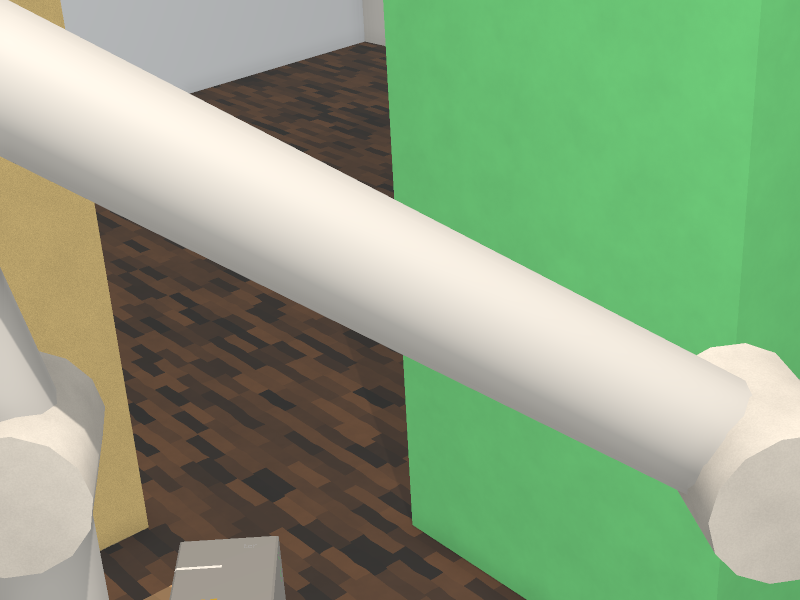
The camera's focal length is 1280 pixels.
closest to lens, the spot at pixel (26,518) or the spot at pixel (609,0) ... spot at pixel (26,518)
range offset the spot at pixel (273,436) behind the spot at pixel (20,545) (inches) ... 68.2
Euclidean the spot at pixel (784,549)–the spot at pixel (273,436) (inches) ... 71.2
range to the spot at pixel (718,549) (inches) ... 20.4
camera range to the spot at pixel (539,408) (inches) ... 20.3
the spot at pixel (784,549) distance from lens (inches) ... 20.6
